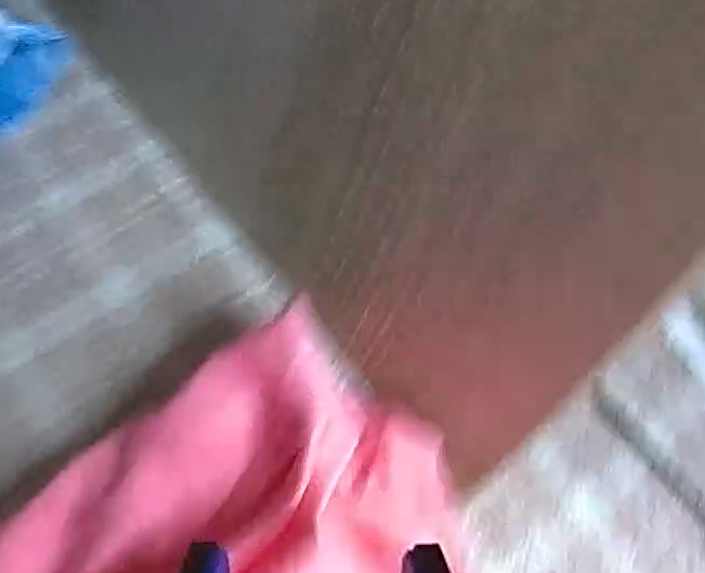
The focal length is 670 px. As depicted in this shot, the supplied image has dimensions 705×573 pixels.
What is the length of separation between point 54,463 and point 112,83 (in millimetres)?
155

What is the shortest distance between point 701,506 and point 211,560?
0.543ft

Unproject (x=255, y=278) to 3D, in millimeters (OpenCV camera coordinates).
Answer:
(-31, -3, 209)

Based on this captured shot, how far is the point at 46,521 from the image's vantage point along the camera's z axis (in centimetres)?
13.8

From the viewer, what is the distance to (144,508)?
14.4 cm

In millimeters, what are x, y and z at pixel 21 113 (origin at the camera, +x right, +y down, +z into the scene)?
(-126, -72, 231)

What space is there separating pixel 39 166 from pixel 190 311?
0.084 meters

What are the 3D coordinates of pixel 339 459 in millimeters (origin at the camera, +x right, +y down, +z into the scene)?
(-3, 42, 156)

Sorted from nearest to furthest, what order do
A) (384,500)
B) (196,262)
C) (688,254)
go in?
(688,254) < (384,500) < (196,262)

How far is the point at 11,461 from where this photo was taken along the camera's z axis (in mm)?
160

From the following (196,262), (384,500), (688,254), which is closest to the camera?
(688,254)

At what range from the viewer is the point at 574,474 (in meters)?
0.186

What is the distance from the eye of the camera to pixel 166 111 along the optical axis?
0.227 m

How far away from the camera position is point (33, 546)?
0.441 feet

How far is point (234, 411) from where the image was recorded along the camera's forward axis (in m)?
0.160

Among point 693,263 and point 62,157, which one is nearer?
point 693,263

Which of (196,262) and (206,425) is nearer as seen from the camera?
(206,425)

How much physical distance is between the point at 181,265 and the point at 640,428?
156mm

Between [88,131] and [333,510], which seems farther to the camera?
[88,131]

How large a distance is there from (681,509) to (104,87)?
0.856 ft

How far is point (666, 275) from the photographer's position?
0.122 meters

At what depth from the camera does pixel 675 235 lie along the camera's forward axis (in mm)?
118

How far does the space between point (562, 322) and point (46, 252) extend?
15.6 centimetres
